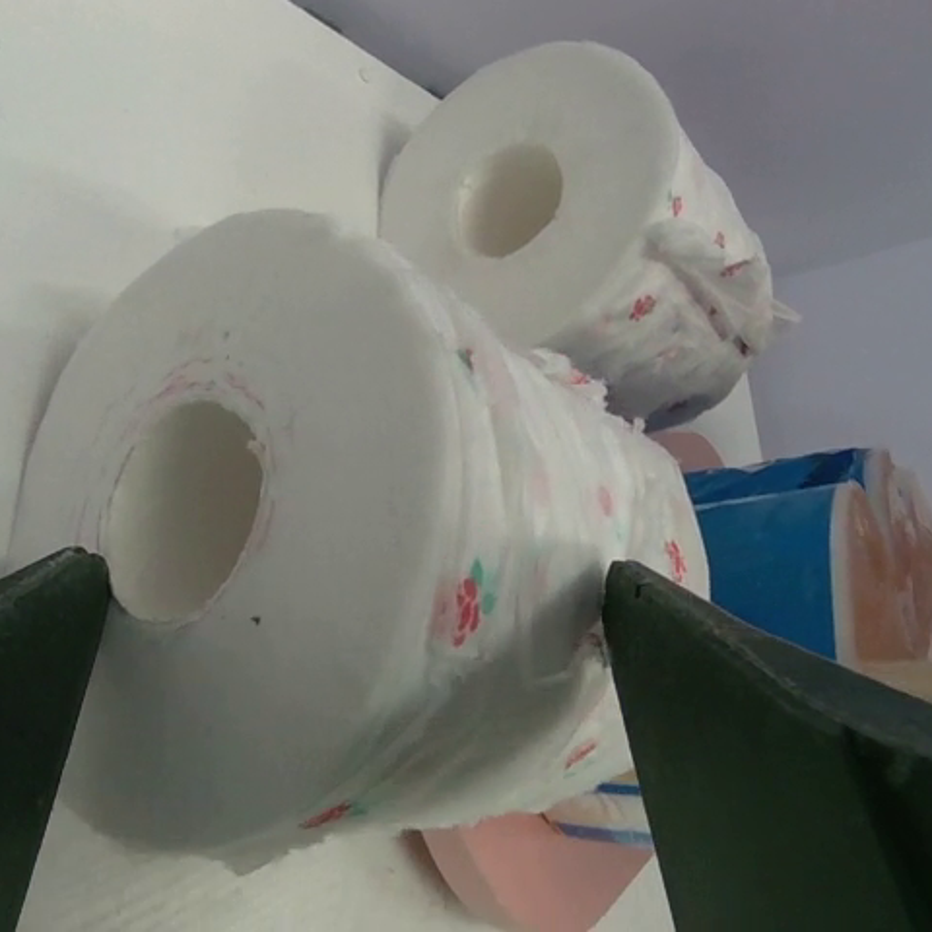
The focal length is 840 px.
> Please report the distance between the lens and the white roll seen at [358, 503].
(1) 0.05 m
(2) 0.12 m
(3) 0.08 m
(2) 0.12 m
